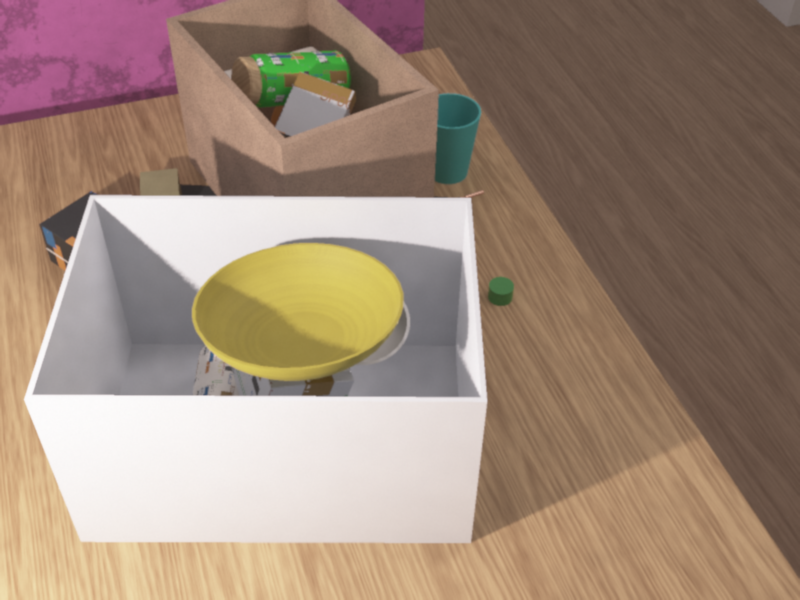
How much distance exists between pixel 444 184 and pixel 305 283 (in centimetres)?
41.2

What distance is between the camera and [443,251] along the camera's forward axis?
1076 millimetres

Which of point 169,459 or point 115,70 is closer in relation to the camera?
point 169,459

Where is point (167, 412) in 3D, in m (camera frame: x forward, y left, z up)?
(0.857, 0.194, -0.094)

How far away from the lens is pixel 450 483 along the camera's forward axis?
0.93 metres

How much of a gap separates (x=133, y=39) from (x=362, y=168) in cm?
58.8

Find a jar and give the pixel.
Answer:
[283, 72]

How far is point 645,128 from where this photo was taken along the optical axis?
2822 millimetres

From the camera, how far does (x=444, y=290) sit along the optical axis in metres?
1.12

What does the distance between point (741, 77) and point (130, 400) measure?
2.58 m

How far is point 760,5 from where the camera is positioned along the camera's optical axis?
3291 mm

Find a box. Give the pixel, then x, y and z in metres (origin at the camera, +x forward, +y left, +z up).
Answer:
[313, 105], at (1.204, 0.101, 0.228)

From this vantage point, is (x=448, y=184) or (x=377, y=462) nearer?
(x=377, y=462)

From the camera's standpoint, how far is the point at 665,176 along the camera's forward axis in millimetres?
2677

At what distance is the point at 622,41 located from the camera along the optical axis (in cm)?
313.1

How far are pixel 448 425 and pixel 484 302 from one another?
0.38 m

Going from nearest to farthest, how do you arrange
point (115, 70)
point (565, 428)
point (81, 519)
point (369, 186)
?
point (81, 519) → point (565, 428) → point (369, 186) → point (115, 70)

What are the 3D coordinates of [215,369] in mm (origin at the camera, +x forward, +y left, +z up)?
(1067, 192, -72)

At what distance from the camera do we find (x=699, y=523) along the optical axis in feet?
3.36
